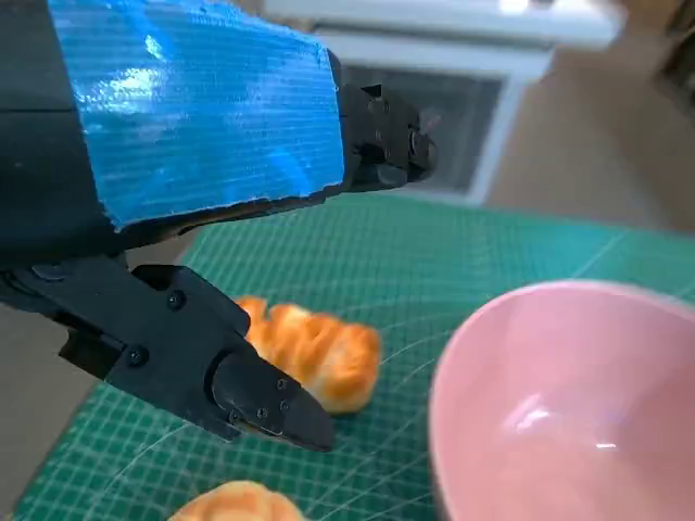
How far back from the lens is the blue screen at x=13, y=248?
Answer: not in this picture
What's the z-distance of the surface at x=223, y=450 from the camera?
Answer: 254 mm
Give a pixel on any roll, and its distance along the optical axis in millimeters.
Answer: x=310, y=353, 267 mm
